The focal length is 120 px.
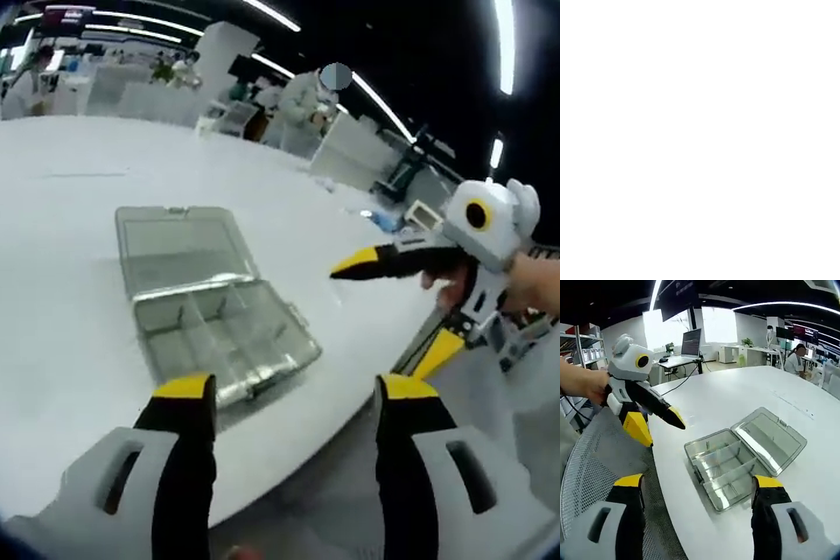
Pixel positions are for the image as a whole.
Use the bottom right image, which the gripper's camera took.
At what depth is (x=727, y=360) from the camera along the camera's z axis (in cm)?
431.6

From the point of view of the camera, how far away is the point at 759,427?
11.08 inches

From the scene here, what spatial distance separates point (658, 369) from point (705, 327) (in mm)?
3061

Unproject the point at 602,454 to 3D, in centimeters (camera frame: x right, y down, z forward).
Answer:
(-19.4, 6.8, 18.1)

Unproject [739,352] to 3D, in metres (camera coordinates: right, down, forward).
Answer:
(1.329, -2.237, 3.506)

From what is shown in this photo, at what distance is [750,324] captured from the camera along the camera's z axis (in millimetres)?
3741

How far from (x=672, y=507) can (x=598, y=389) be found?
0.865 feet

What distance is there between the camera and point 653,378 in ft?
7.951

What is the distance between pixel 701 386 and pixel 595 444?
1.923 feet

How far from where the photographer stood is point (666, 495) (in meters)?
0.213

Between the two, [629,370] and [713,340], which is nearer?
[629,370]

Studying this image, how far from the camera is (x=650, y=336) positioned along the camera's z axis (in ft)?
10.231

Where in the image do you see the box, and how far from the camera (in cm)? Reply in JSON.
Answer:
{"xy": [743, 458], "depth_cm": 25.7}

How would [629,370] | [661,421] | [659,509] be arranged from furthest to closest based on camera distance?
[661,421] → [659,509] → [629,370]

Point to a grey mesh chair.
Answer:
(609, 460)

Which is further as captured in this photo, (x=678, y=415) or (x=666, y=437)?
(x=666, y=437)

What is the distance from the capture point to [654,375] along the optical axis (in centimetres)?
230.0

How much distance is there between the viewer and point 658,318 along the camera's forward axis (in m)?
2.830

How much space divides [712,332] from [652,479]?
4.932 metres
